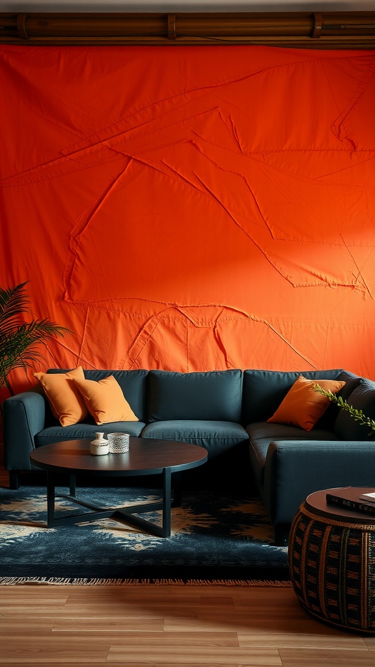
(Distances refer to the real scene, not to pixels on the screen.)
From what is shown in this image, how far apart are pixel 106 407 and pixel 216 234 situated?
1578 millimetres

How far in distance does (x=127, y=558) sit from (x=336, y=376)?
2.22m

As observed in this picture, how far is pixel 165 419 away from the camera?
434 centimetres

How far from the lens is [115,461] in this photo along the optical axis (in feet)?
9.86

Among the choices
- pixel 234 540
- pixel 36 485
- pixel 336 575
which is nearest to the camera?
pixel 336 575

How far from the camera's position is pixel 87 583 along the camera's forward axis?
96.8 inches

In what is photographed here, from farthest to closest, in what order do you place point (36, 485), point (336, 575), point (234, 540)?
point (36, 485) > point (234, 540) > point (336, 575)

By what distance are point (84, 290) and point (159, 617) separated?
2.95 m

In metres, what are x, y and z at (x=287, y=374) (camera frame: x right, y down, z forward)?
(0.72, 0.29, 4.41)

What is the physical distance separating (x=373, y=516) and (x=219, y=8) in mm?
3848

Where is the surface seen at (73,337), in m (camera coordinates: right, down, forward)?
(-0.88, 0.03, 4.69)

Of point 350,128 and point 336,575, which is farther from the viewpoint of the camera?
point 350,128

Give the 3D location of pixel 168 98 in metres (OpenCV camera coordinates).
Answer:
(-0.15, -1.80, 4.68)

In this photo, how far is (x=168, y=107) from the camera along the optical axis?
15.4ft

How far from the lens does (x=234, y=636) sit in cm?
204

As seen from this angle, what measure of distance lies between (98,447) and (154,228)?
6.87 ft

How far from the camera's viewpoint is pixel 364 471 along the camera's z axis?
2846mm

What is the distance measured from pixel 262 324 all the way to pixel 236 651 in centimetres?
295

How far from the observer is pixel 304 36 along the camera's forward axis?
4582 mm

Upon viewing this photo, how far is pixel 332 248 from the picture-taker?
183 inches

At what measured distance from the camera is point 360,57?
4.60 meters

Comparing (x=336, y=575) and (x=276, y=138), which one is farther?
(x=276, y=138)

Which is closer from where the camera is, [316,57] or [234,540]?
[234,540]
